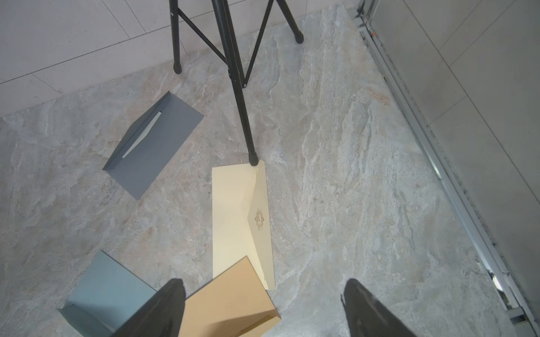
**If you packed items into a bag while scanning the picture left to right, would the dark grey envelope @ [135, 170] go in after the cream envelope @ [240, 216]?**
No.

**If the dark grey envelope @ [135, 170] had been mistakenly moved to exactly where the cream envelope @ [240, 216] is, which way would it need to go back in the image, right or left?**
Left.

